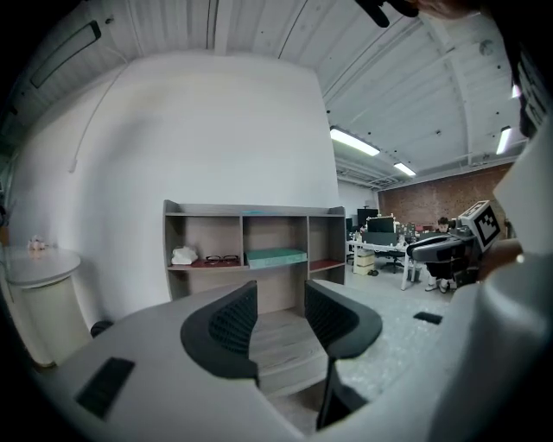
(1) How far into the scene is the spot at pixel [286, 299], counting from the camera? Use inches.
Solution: 27.3
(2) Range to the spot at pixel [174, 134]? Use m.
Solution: 0.523
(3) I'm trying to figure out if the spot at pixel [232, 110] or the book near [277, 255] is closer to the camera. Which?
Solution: book near [277, 255]
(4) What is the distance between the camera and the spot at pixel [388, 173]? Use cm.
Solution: 356.6
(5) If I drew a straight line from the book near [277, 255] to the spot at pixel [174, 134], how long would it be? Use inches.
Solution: 32.9
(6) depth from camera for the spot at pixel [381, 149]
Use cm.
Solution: 240.6
